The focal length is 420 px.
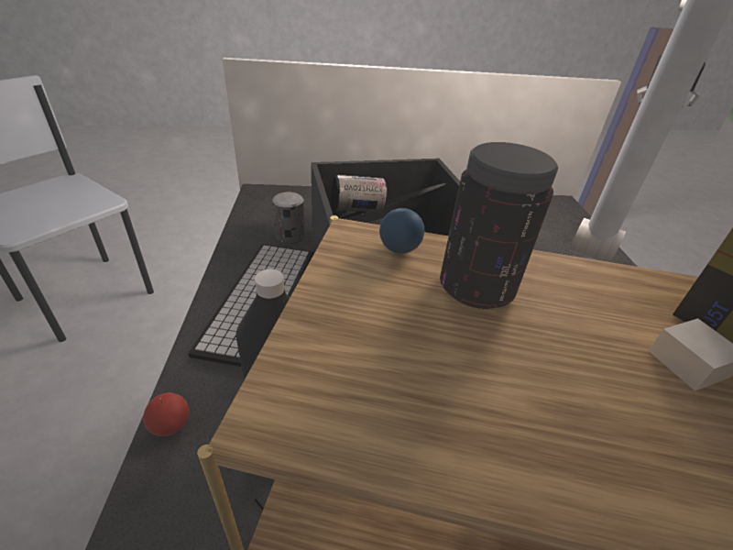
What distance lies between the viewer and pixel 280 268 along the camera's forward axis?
940mm

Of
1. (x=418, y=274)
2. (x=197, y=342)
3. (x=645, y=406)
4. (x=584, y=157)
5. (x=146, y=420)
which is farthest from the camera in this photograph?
(x=584, y=157)

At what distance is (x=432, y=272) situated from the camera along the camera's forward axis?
0.385 meters

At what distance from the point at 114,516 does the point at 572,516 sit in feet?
1.850

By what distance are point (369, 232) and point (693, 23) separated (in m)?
0.503

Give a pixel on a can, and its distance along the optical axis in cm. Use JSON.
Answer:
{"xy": [358, 193], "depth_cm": 86.9}

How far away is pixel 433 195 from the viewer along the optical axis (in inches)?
39.40

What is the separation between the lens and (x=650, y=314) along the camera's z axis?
356 millimetres

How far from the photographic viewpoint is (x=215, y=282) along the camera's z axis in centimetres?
91.2

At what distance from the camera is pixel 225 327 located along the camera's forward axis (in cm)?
78.5

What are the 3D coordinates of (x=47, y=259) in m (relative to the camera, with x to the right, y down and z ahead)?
(-1.573, -0.074, 2.059)

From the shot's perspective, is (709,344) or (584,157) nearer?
(709,344)

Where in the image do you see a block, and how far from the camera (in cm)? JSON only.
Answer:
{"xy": [694, 353], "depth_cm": 28.9}

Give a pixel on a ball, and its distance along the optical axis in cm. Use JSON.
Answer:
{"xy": [401, 231], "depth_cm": 37.7}

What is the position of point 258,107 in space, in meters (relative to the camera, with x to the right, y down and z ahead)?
(-0.298, -0.463, 1.158)

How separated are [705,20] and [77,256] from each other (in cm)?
245.8

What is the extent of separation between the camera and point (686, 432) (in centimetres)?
26.7

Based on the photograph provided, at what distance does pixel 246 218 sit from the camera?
1132 millimetres

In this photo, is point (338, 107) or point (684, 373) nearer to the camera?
point (684, 373)

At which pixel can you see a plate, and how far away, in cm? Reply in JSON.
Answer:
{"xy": [400, 204], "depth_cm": 76.5}

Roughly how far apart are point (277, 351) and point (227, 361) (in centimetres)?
47.8
